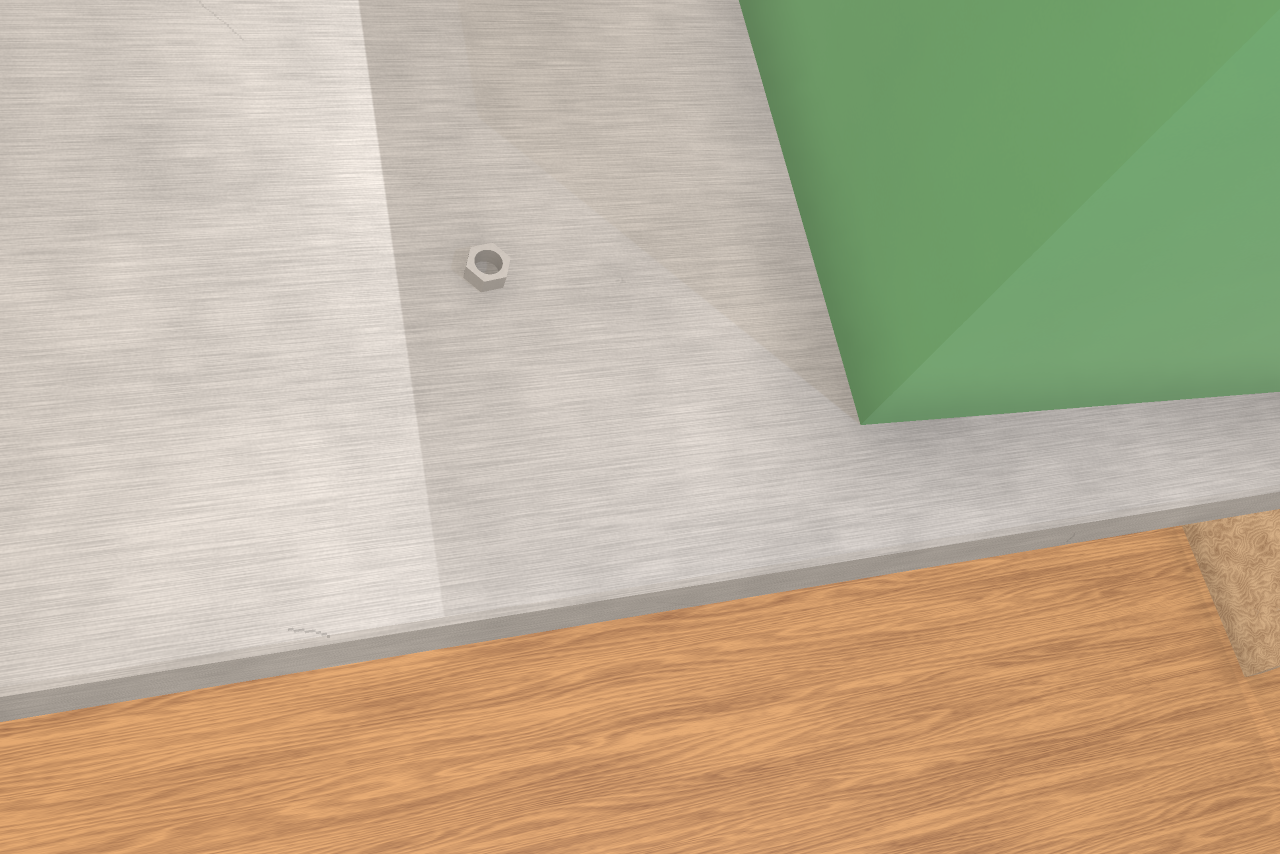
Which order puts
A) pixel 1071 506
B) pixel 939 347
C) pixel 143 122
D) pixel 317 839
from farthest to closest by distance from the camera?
pixel 317 839 > pixel 1071 506 > pixel 143 122 > pixel 939 347

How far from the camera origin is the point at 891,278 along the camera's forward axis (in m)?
0.377

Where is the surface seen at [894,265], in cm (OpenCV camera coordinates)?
(7.7, -4.9, 37.5)

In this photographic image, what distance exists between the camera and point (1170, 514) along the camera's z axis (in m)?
0.432

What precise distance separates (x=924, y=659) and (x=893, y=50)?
0.812 meters

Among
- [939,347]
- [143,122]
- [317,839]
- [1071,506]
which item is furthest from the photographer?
[317,839]

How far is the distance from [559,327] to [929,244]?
0.115 meters

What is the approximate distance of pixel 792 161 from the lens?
435mm

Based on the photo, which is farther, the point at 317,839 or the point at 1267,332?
the point at 317,839

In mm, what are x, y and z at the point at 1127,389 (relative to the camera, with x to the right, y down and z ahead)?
(167, -13, 421)

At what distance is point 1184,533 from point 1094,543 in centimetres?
10.8

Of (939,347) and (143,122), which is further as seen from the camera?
(143,122)

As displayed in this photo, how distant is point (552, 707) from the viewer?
3.239 feet

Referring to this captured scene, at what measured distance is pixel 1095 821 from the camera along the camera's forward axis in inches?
42.17

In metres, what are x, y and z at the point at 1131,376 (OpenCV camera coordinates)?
(0.164, -0.017, 0.410)

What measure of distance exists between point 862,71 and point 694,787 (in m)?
0.727

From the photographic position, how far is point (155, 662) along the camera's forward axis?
314 mm

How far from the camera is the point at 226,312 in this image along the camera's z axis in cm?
36.0

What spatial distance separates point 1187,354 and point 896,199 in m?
0.115

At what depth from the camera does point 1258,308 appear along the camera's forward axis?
14.81 inches

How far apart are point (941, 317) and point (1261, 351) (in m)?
0.136

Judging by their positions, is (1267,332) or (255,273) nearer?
(255,273)

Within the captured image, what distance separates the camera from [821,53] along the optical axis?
409 millimetres
